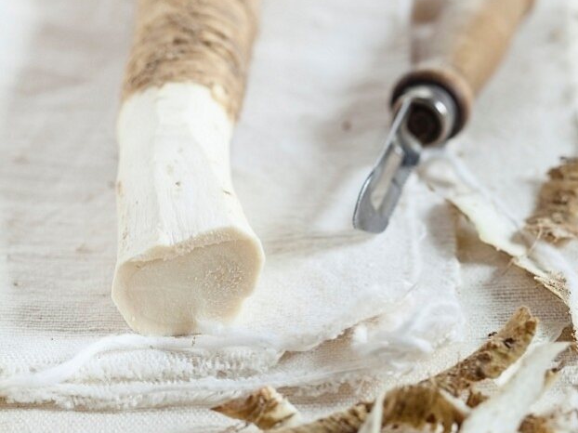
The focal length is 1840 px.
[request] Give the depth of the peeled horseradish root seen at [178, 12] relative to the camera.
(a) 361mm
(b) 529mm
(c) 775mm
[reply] (b)
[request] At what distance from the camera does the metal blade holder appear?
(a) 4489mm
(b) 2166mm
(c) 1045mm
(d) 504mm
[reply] (d)
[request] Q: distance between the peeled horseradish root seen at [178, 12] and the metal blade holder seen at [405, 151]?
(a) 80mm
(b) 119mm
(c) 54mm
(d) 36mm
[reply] (a)
